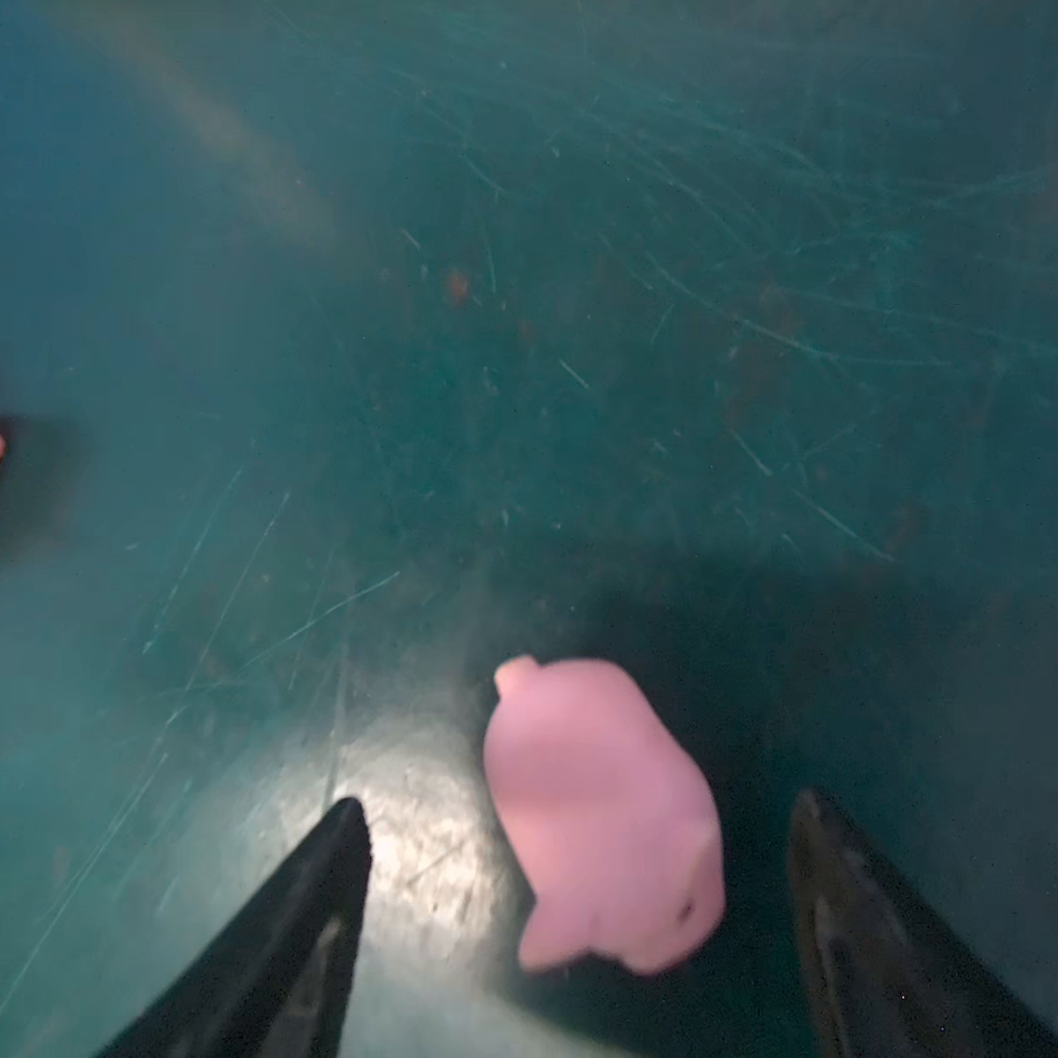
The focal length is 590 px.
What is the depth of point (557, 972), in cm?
10.9
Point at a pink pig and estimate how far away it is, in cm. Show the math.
Location: (598, 787)
Edge pixels: (505, 829), (710, 793)
Apparent size = √((710 - 505)² + (829 - 793)²) = 208 px
Physical size ≈ 3.3 cm
Distance from the camera = focal length × physical size / apparent size = 590 × 3.3 / 208 = 9.4 cm
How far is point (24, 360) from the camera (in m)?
0.162
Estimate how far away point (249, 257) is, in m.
0.149
